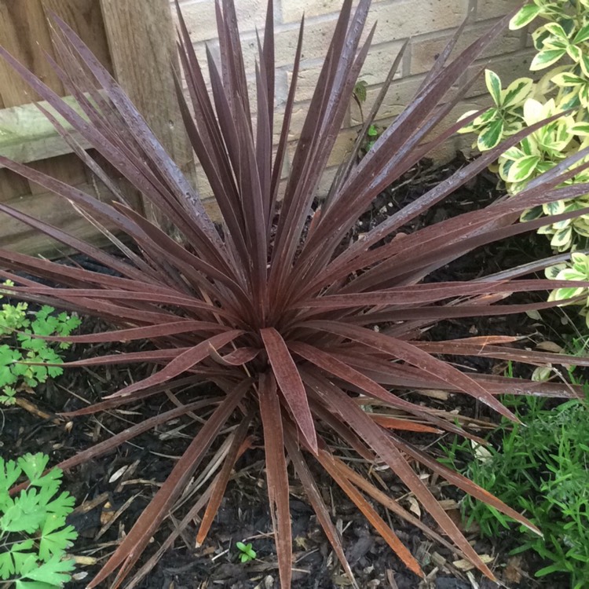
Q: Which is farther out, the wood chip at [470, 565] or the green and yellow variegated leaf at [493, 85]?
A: green and yellow variegated leaf
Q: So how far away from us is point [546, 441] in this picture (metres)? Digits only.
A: 1.20
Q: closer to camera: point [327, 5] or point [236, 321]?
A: point [236, 321]
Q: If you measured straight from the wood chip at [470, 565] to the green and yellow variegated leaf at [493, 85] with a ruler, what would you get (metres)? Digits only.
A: 0.77
